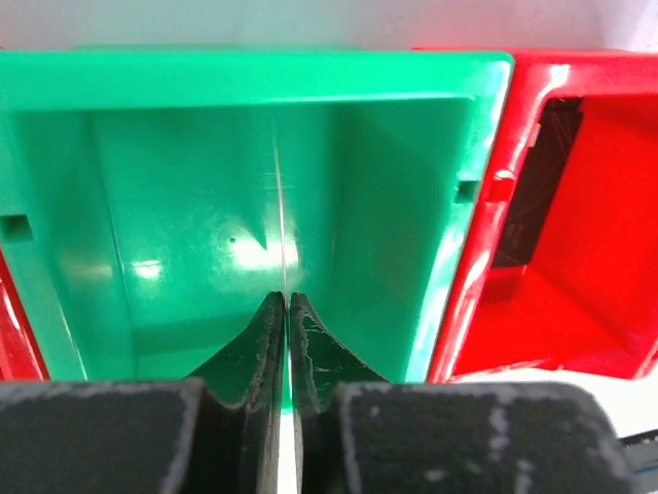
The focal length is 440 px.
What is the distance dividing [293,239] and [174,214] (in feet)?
0.182

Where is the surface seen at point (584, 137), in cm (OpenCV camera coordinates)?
(12.2, -5.3, 22.3)

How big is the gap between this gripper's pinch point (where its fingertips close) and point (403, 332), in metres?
0.043

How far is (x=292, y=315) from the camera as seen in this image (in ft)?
0.392

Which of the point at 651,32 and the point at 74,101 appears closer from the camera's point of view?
the point at 74,101

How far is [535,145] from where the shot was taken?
0.221 metres

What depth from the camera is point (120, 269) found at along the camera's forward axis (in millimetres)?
185

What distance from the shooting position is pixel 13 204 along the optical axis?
87 millimetres

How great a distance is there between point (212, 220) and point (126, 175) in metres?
0.039

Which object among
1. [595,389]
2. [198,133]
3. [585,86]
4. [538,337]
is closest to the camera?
[585,86]

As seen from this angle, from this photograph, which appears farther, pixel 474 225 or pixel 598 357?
pixel 598 357

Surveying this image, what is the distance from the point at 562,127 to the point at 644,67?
0.100 meters

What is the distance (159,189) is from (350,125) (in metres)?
0.082

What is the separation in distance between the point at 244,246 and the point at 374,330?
0.228ft

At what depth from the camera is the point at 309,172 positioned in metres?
0.191

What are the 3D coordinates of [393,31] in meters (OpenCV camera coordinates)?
(0.025, -0.084, 0.175)

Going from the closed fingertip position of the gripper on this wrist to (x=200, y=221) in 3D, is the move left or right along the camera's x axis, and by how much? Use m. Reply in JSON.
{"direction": "left", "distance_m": 0.041}

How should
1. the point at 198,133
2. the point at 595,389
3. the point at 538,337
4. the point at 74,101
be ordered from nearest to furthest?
the point at 74,101 → the point at 198,133 → the point at 538,337 → the point at 595,389

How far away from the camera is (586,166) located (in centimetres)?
22.3

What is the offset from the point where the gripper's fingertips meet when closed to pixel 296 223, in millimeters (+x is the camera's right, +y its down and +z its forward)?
(-1, -29, 54)

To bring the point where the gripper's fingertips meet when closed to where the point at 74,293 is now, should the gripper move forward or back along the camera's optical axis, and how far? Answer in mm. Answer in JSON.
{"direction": "back", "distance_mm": 34}

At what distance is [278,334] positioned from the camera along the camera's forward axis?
106 mm

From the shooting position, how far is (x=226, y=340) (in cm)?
22.4

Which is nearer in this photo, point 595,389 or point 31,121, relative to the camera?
point 31,121

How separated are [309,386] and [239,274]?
139mm

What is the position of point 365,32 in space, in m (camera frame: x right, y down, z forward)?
(0.014, -0.083, 0.172)

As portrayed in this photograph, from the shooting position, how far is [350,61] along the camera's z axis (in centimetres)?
9.7
